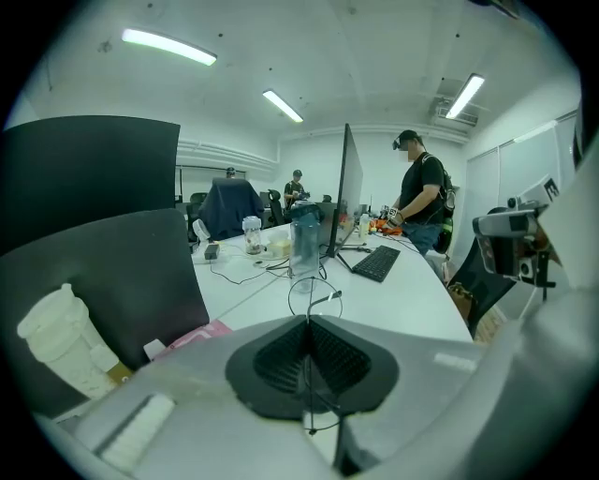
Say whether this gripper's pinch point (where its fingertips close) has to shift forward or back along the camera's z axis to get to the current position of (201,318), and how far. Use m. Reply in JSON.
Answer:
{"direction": "forward", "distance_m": 0.115}

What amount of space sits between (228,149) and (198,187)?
1.11 metres

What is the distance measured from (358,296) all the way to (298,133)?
4122 mm

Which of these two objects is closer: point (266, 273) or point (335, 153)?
point (266, 273)

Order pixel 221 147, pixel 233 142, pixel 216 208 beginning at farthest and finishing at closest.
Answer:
pixel 233 142 → pixel 221 147 → pixel 216 208

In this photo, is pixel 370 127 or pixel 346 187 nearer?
pixel 346 187

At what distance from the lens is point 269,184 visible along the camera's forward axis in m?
3.92

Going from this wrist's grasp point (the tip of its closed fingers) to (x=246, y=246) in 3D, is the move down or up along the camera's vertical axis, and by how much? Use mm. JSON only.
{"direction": "up", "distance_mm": 41}

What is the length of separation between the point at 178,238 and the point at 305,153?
3.92 m

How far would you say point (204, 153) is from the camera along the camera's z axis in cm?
211.3

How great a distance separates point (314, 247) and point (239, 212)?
0.85 metres

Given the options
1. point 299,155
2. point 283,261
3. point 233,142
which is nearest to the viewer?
point 283,261

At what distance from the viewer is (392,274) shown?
0.51 m

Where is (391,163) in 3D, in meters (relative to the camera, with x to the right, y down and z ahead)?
(1.915, -1.738, 2.534)

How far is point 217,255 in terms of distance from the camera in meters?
0.54

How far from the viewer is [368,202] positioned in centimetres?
293.6

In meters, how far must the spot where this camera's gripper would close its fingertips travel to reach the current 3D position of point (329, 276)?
0.41

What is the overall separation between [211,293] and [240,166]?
363.6cm

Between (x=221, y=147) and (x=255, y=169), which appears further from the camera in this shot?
(x=255, y=169)

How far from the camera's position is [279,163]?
368.7 cm

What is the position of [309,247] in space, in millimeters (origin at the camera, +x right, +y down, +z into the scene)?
(16, 9, 365)

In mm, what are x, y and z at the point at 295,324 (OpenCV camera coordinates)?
(-6, 56, 90)

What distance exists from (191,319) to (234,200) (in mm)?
936

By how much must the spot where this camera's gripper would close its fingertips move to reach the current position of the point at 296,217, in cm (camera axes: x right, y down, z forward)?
(-2.5, -11.6, 23.1)

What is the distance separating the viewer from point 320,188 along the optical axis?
335.5 cm

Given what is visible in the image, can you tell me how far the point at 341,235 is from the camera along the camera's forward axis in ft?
1.47

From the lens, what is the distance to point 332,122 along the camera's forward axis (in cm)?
276.5
